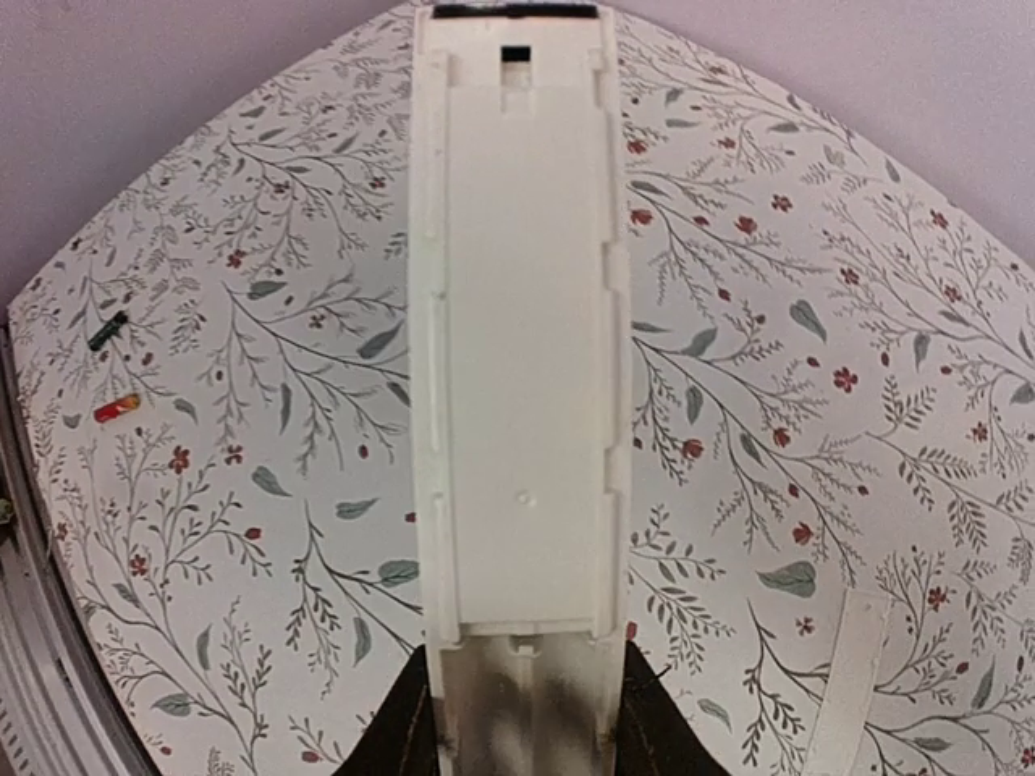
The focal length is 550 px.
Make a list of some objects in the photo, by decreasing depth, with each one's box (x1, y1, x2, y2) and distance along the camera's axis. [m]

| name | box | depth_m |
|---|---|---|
| dark green battery | [87, 310, 129, 352] | 0.368 |
| red battery | [94, 393, 141, 424] | 0.333 |
| white rectangular strip | [802, 590, 891, 776] | 0.216 |

